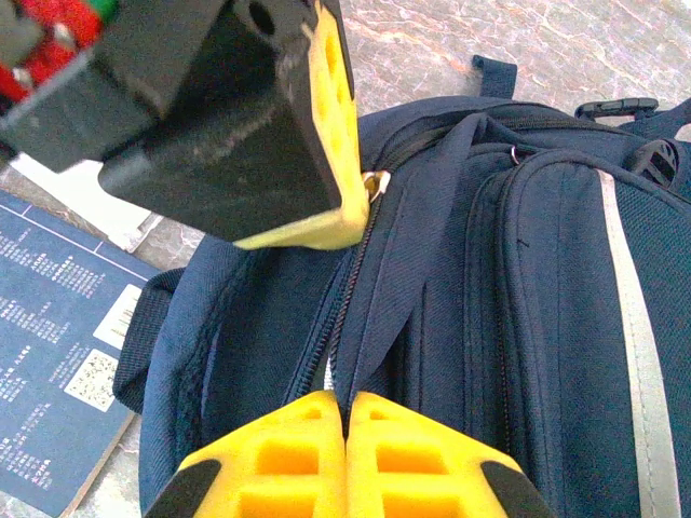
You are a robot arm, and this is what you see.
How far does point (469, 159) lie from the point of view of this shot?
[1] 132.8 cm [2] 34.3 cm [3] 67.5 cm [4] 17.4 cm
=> [4]
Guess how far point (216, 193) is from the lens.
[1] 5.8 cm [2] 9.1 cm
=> [2]
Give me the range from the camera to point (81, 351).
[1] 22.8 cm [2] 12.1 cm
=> [1]
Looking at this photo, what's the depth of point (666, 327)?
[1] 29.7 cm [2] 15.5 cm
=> [2]
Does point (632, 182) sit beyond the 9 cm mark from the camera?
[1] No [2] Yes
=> [2]
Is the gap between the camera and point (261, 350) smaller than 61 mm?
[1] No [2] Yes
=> [1]
